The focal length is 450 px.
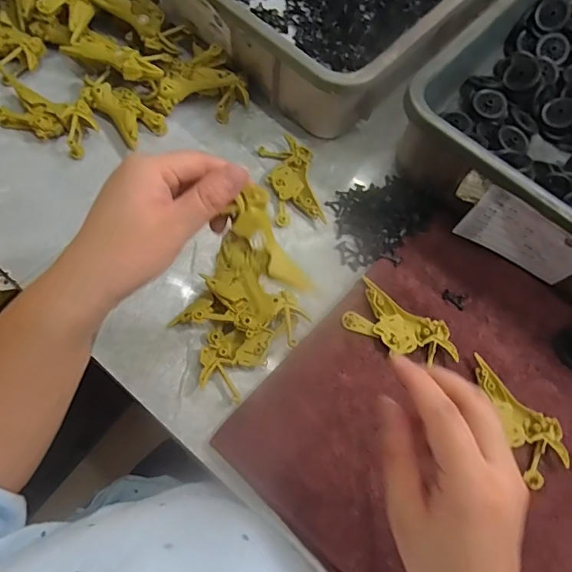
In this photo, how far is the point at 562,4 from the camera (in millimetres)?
521

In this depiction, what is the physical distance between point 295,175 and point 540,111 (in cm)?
29.1

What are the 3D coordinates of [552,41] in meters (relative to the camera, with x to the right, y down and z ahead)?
(0.315, -0.290, 0.534)

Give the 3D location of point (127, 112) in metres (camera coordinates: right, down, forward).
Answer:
(-0.160, -0.176, 0.457)

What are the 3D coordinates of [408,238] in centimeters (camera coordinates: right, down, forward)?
(12.1, -4.8, 44.8)

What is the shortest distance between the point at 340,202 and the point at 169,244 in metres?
0.242

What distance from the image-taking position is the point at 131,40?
0.499 meters

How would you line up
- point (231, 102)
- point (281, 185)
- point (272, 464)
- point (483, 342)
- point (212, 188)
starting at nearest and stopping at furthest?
1. point (212, 188)
2. point (272, 464)
3. point (483, 342)
4. point (281, 185)
5. point (231, 102)

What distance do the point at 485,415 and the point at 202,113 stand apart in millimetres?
416

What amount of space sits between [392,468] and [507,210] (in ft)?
0.880

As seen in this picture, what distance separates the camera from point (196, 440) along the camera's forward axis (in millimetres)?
371

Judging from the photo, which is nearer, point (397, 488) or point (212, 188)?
point (397, 488)

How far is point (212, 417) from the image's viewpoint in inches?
14.91

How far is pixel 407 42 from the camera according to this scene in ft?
1.380

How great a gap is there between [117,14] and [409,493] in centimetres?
54.0

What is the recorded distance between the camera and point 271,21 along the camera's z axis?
0.546 metres

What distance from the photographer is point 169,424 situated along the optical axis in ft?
1.225

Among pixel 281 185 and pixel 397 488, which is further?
pixel 281 185

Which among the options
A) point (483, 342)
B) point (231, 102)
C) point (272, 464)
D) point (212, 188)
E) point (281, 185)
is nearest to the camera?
point (212, 188)

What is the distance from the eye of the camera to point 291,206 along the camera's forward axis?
1.489ft

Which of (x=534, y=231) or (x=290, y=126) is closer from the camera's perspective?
(x=534, y=231)

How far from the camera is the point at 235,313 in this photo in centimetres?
39.2

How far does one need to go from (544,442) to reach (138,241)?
0.359 m
